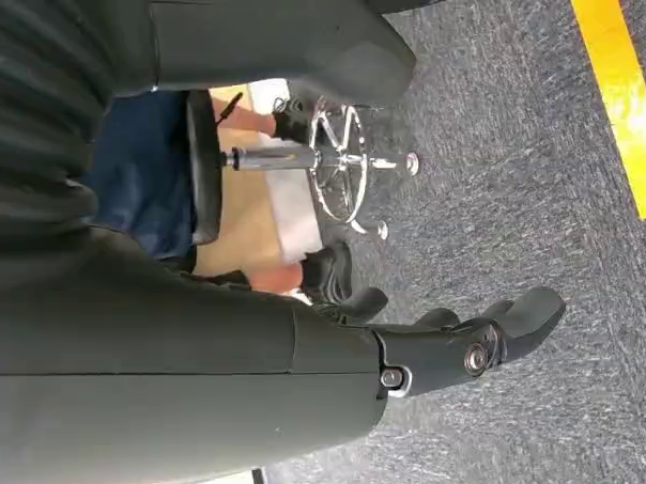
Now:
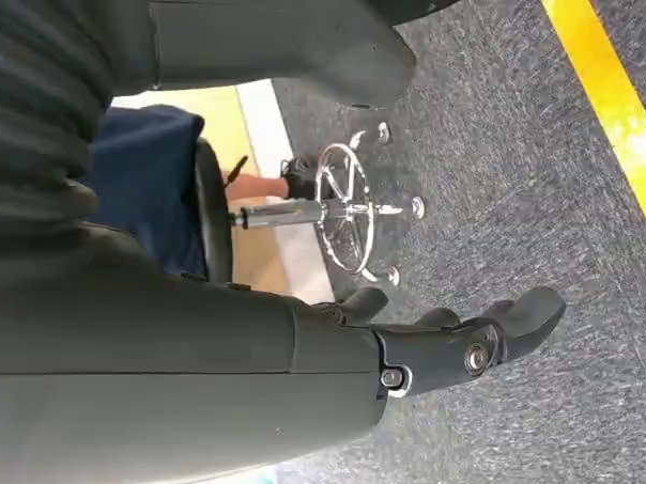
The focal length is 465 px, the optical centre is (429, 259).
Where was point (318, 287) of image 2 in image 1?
[306, 233]
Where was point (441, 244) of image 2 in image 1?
[432, 203]
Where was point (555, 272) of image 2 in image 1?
[541, 244]
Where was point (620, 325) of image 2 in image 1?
[597, 301]
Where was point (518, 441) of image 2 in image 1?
[487, 400]
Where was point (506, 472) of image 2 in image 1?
[474, 427]
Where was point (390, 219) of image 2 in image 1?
[384, 172]
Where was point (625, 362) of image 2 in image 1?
[596, 337]
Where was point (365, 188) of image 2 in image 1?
[360, 139]
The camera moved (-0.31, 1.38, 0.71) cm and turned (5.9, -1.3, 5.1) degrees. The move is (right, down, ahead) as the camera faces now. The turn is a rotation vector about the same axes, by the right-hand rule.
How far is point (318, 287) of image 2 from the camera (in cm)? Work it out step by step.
Same point in image 1: (306, 233)
Lens distortion: small
Without the rotation = (306, 233) rotated by (-5.9, 1.3, -5.1) degrees = (317, 291)
Shift in y = 291 - 287 = 4 px, too small to triangulate
Depth ≈ 140.2 cm
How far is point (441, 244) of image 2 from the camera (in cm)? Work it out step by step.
Same point in image 1: (432, 203)
Lens distortion: small
Without the rotation = (432, 203) rotated by (-5.9, 1.3, -5.1) degrees = (440, 251)
Shift in y = 251 - 244 = 7 px, too small to triangulate
Depth ≈ 94.3 cm
